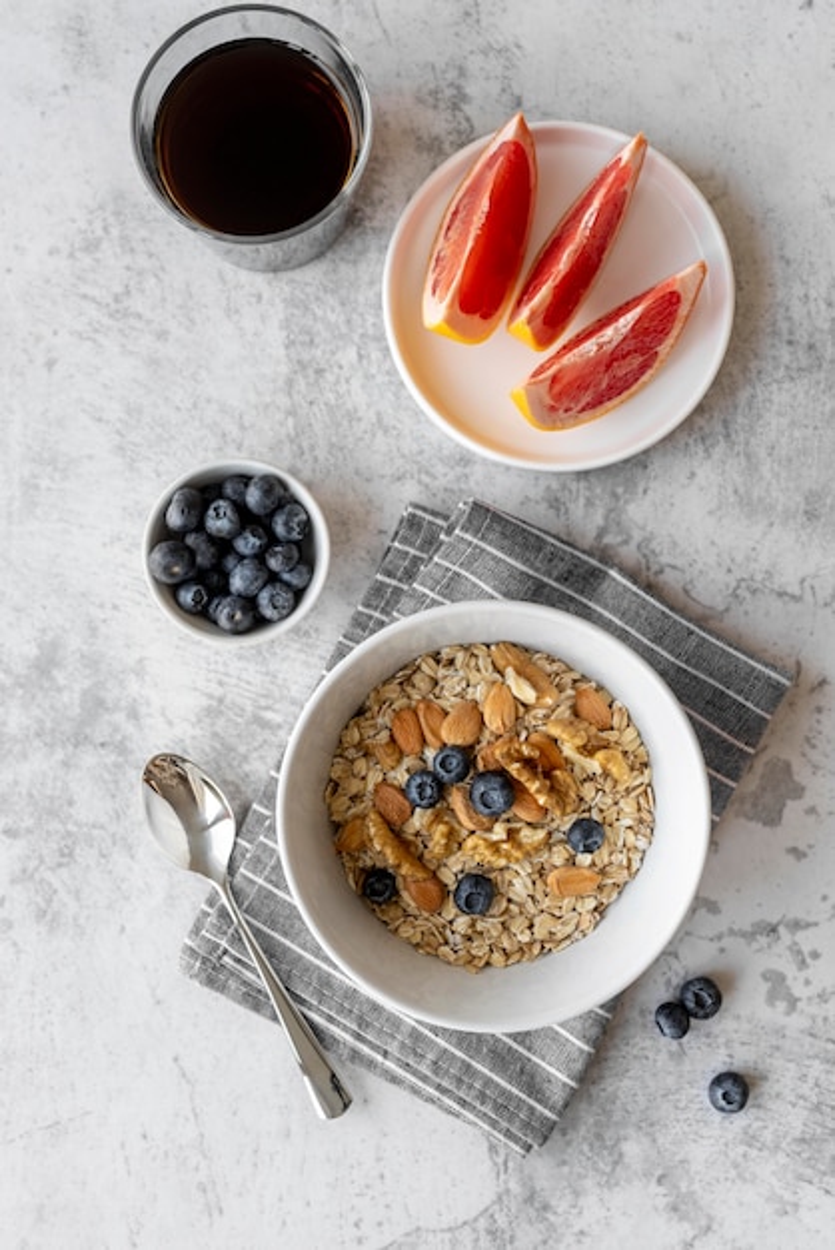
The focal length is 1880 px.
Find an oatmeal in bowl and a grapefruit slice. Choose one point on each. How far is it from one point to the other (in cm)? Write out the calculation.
Oatmeal in bowl: pixel (492, 817), depth ≈ 65.7 cm
Grapefruit slice: pixel (482, 238), depth ≈ 67.3 cm
Difference across the image ≈ 20.6 cm
Depth difference = 67.3 - 65.7 = 1.6 cm
Straight-line distance = √(difference across the image² + depth difference²) = √(20.6² + 1.6²) = 20.7 cm
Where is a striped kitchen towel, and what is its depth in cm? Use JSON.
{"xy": [326, 997], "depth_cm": 70.0}
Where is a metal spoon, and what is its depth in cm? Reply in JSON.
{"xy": [206, 855], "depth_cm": 70.5}
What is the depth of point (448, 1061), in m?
0.697
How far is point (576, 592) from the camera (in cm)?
69.8
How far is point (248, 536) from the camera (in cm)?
68.3
